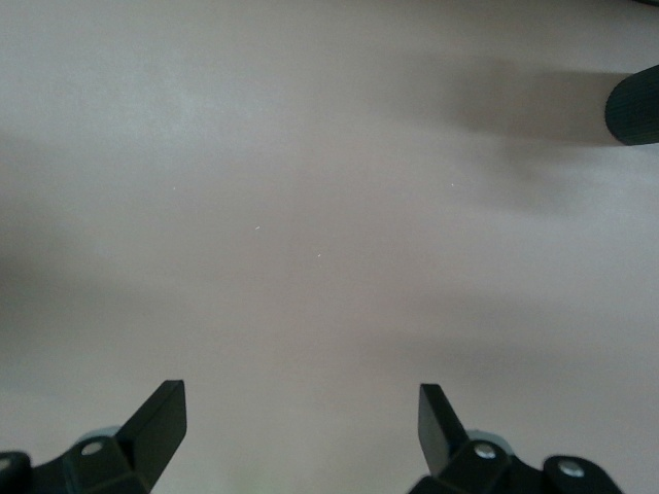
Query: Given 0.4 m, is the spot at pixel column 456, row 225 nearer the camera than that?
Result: no
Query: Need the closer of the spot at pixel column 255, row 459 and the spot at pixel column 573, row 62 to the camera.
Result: spot at pixel column 573, row 62
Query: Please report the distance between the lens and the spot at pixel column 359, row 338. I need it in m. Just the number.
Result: 0.598
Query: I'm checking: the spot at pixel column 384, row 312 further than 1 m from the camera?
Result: no
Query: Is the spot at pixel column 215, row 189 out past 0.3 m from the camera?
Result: yes
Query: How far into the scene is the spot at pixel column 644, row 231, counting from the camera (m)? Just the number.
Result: 0.570
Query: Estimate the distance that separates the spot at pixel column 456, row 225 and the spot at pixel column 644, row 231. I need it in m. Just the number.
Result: 0.273
